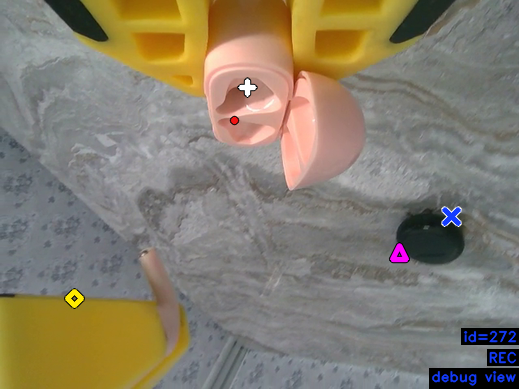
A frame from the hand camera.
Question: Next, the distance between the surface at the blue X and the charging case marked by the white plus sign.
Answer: about 0.235 m

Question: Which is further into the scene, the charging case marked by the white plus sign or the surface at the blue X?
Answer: the surface at the blue X

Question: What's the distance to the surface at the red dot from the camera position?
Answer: about 0.088 m

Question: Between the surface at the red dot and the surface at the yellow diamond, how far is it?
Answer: about 0.061 m

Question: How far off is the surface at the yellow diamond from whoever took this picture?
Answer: about 0.077 m

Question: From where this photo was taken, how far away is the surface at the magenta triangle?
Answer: about 0.299 m

